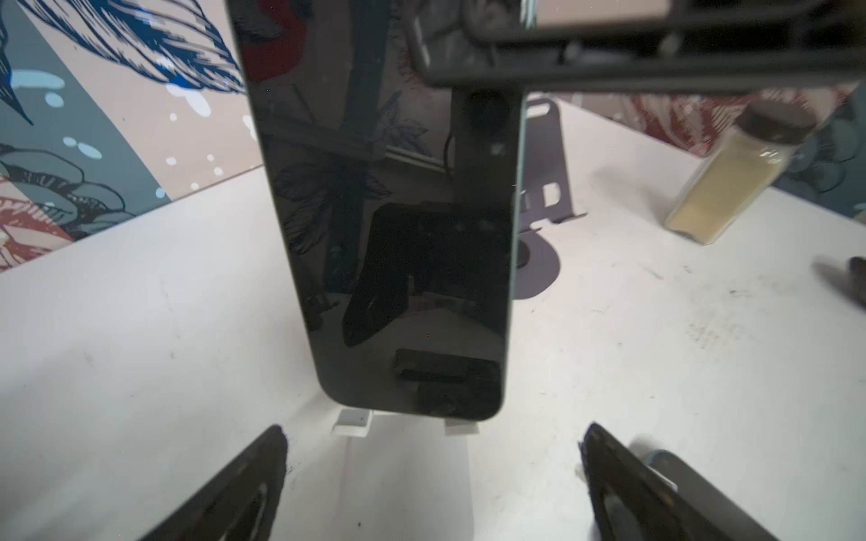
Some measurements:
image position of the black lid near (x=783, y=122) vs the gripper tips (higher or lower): higher
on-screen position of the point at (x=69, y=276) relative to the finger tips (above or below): above
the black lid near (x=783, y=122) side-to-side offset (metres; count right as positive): 0.247
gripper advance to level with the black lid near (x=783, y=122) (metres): 0.168
